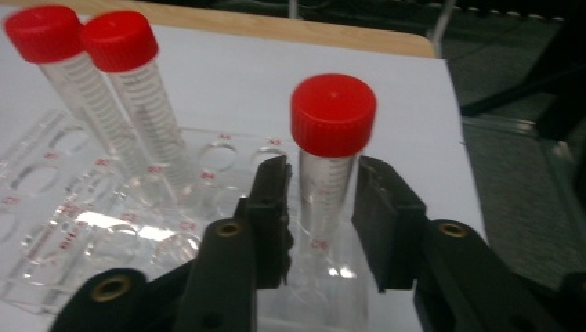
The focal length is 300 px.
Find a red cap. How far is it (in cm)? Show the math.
Pixel: (119, 42)
Edge pixels: (89, 52), (151, 29)
Apparent span = sqrt((151 - 89)**2 + (52 - 29)**2) = 66 px
Physical span ~ 2.0 cm
Distance = focal length * physical span / apparent span = 300 * 2.0 / 66 = 9.1 cm
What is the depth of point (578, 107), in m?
1.016
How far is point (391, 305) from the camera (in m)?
0.163
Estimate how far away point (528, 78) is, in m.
1.082
